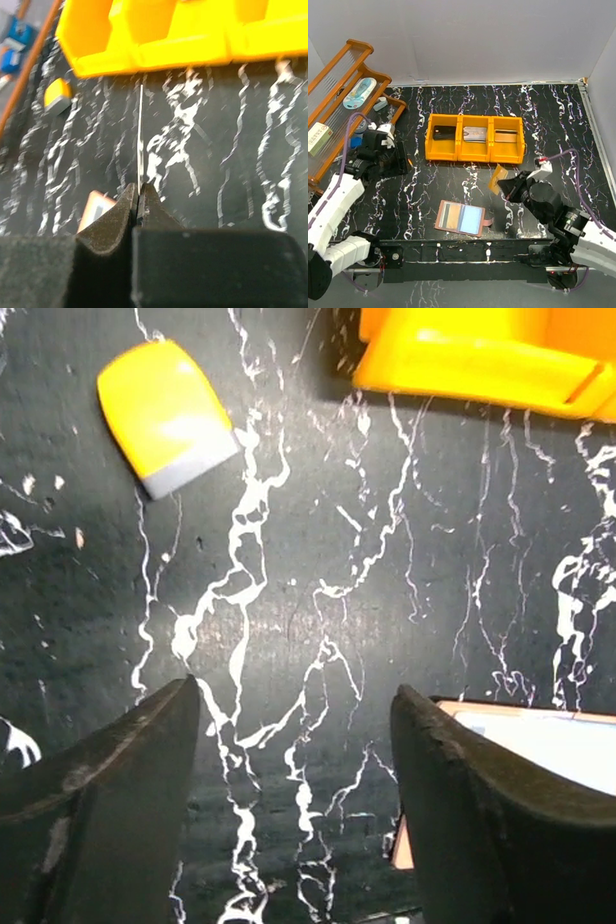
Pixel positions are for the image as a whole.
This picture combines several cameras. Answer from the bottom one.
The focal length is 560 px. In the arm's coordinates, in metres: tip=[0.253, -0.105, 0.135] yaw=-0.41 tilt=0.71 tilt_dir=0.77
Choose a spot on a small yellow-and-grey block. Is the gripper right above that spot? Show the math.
Small yellow-and-grey block: pixel (166, 417)
Going straight down, the gripper lands at: (214, 602)
Offset right in the image ≈ -0.021 m
Offset up in the image ≈ 0.079 m
Image right, in the arm's axes = (cos(yaw), sin(yaw)) = (cos(-0.41), sin(-0.41)) = (0.917, -0.399)
Image up, in the arm's axes = (-sin(yaw), cos(yaw)) = (0.399, 0.917)
Move = offset right · image right + offset up · image up = -0.021 · (0.917, -0.399) + 0.079 · (0.399, 0.917) = (0.012, 0.081) m
Goal = tip + move = (0.253, -0.105) + (0.012, 0.081) = (0.265, -0.024) m
Distance to move = √(0.012² + 0.081²) = 0.082 m
Lined up (within 0.02 m)? 0.082 ≥ 0.02, so no
